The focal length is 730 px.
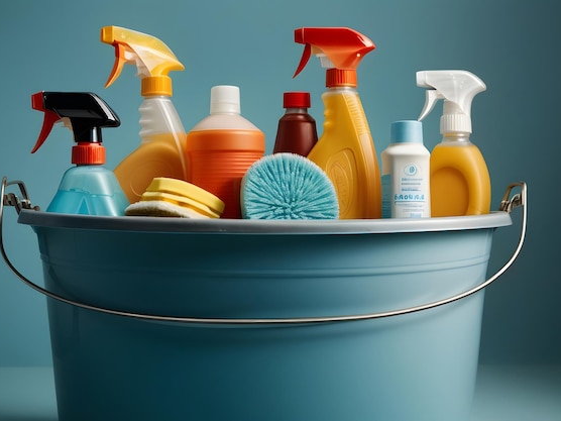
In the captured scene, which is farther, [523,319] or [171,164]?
[523,319]

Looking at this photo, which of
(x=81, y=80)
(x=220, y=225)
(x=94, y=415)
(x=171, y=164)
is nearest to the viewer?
(x=220, y=225)

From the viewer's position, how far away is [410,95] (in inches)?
59.0

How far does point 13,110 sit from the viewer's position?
1486mm

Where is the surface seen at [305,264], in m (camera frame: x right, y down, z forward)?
(0.02, 0.05, 0.71)

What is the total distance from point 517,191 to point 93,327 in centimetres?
102

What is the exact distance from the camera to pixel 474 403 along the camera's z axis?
1.33 m

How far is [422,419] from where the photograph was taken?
80 cm

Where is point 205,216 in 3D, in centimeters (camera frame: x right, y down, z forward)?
(-8, 1, 80)

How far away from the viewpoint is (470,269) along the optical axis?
82cm

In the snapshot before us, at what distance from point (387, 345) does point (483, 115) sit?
87 cm

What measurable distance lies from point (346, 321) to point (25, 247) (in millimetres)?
987

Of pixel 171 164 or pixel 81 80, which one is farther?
pixel 81 80

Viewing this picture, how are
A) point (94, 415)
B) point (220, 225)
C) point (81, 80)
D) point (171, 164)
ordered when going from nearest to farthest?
point (220, 225) < point (94, 415) < point (171, 164) < point (81, 80)

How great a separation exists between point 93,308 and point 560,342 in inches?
44.5

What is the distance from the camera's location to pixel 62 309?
0.84 m

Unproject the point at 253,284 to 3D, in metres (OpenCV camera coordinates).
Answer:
(-0.03, 0.07, 0.71)

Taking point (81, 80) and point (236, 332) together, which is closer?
point (236, 332)

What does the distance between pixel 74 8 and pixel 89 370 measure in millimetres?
922

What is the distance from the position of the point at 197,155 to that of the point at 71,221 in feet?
0.74

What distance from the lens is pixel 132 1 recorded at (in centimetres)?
148

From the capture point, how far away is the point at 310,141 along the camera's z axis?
1.00 metres

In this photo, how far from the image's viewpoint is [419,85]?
98 cm
